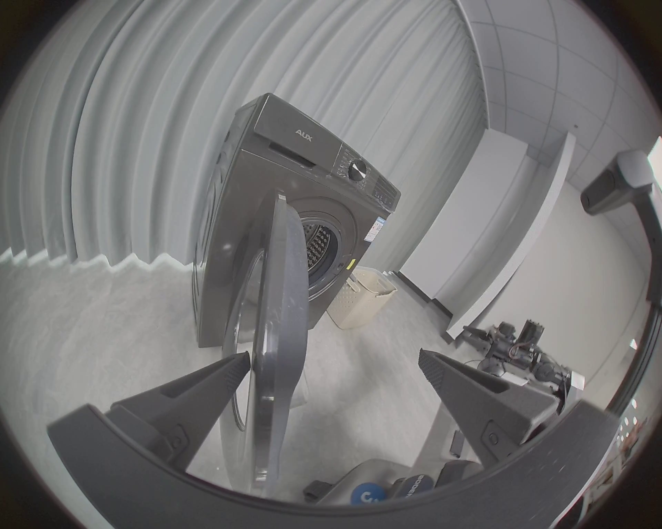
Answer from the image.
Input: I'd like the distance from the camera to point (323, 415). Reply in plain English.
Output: Measured from the camera, point (323, 415) is 23.7 inches away.
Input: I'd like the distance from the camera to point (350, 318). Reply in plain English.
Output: Measured from the camera, point (350, 318) is 42.3 inches away.
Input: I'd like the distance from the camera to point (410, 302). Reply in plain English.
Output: Measured from the camera, point (410, 302) is 86.0 inches away.
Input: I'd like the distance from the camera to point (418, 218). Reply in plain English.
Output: Measured from the camera, point (418, 218) is 84.0 inches away.
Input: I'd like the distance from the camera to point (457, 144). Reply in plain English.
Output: Measured from the camera, point (457, 144) is 62.4 inches away.
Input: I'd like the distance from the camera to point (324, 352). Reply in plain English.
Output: Measured from the camera, point (324, 352) is 35.6 inches away.
